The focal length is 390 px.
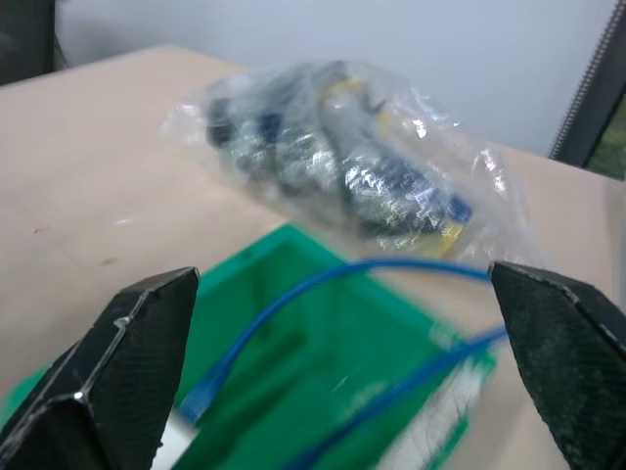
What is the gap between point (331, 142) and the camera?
323 millimetres

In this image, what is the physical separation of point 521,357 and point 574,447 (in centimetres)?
2.0

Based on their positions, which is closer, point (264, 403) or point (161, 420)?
point (161, 420)

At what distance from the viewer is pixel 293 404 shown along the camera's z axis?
0.20m

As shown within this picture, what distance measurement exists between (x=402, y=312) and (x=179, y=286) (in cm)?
13.4

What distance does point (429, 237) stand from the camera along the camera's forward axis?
29.0cm

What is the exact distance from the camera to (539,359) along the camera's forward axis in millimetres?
78

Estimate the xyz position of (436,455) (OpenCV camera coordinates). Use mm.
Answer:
(49, 84, 145)

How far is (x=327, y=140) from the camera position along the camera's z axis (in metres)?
0.32

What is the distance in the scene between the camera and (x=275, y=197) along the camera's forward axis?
1.143ft

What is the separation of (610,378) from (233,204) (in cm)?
34.2

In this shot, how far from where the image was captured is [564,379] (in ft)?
0.23

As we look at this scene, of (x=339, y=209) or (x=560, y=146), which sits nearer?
(x=339, y=209)

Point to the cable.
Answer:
(391, 263)

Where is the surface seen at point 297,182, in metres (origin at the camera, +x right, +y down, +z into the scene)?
(-0.008, -0.044, 0.323)

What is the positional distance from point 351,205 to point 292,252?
105mm

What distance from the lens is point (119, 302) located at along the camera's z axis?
0.07 m

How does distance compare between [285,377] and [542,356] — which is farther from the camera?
[285,377]
